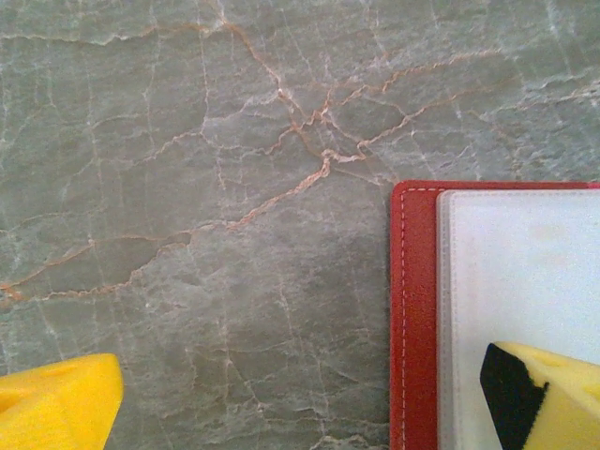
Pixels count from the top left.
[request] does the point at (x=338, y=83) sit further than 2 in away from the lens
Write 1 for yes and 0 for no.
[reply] 1
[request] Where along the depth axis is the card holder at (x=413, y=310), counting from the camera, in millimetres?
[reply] 113
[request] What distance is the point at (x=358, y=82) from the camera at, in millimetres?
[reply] 128
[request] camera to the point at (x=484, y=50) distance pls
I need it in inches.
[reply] 4.9
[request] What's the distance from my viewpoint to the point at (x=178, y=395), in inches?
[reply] 4.8
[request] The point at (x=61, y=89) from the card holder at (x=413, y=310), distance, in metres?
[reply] 0.151
